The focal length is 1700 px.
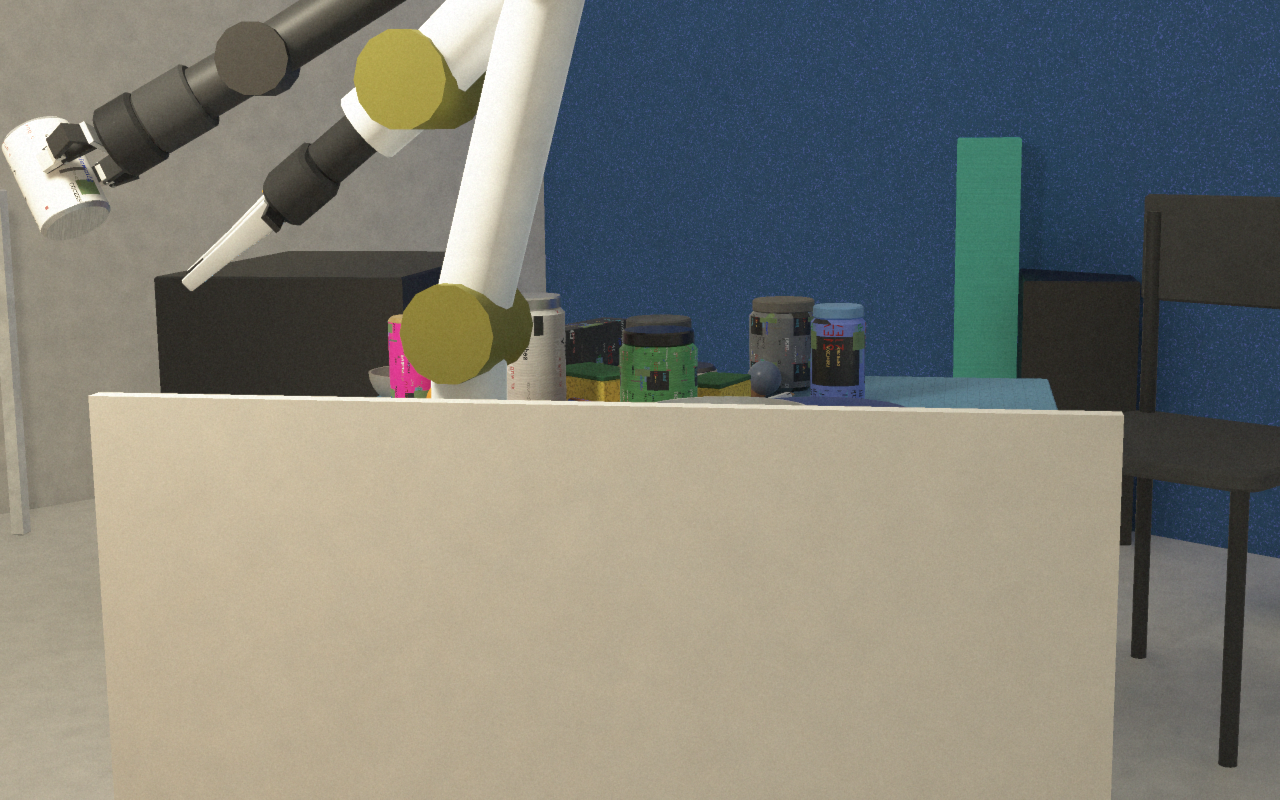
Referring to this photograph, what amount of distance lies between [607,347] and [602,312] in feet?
10.536

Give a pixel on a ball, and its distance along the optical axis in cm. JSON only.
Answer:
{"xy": [764, 377], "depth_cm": 210.0}

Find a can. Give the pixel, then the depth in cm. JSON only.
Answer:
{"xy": [58, 191], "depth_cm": 172.2}

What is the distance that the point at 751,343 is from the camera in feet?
7.096

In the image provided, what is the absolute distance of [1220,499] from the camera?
391.9cm

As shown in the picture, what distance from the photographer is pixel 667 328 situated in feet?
5.899

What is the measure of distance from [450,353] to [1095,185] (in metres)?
2.873

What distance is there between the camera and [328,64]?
4953 millimetres

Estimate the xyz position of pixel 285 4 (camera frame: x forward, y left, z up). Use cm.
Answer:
(483.6, 101.0, 112.7)

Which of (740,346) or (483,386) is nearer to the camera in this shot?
(483,386)

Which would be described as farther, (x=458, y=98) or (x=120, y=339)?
(x=120, y=339)

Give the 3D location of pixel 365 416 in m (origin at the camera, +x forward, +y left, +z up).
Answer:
(1.427, 0.231, -0.014)

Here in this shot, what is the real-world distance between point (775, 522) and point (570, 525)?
0.560ft

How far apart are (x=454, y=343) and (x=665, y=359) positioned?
0.305m

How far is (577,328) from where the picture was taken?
215.3 cm

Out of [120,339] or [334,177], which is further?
[120,339]

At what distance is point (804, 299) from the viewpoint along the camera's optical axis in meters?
2.156

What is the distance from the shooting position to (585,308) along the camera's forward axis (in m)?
5.476

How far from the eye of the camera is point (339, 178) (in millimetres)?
1599
